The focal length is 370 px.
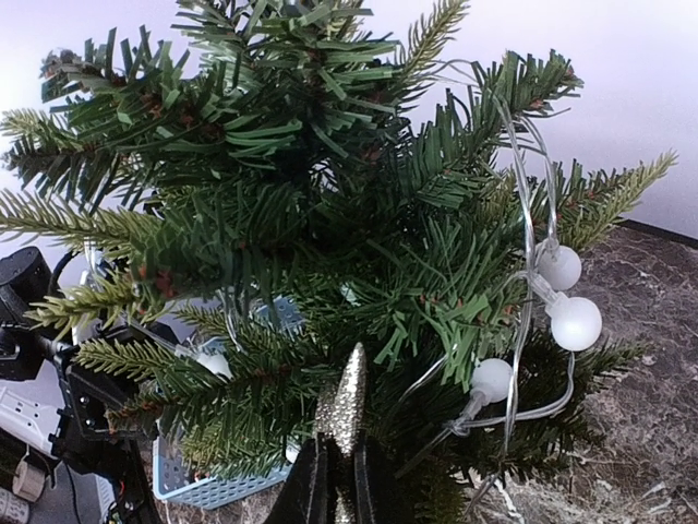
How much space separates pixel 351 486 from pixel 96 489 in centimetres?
70.9

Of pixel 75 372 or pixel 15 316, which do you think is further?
pixel 15 316

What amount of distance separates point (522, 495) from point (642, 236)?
0.340m

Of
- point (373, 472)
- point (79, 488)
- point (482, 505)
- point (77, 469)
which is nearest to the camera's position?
point (373, 472)

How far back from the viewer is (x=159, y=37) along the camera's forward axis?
53.9 cm

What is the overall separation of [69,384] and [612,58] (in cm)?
58.6

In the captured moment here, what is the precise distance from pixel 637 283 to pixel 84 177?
479 mm

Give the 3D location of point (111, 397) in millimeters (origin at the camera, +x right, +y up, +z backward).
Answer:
(-162, -96, -221)

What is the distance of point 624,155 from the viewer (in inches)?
13.89

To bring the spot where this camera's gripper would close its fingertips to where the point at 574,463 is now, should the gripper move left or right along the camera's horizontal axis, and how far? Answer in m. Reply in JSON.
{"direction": "right", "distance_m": 0.210}

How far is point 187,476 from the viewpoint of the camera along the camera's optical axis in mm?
393

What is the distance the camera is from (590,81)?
1.068 feet

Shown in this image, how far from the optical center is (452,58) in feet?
1.502

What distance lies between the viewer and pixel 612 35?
26.6 cm

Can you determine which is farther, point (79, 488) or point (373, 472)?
point (79, 488)

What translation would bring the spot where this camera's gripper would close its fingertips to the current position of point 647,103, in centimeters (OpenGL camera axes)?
(33.6, 22.5, -19.1)

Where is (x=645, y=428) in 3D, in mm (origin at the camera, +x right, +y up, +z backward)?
(277, -150, -236)

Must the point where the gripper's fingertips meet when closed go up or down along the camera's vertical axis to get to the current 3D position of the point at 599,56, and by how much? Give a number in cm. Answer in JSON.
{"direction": "up", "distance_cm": 27.7}

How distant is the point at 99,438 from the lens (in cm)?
22.7

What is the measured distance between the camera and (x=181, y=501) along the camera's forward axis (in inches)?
13.76

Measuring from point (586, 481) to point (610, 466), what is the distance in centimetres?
2.6

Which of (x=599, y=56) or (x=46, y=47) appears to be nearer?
(x=599, y=56)

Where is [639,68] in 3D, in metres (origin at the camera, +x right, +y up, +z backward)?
(0.315, 0.204, -0.266)

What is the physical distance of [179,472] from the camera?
38.8cm

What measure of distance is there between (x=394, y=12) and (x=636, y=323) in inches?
20.21

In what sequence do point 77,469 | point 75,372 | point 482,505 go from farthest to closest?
1. point 77,469
2. point 482,505
3. point 75,372

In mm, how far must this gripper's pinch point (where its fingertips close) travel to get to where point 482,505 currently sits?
276
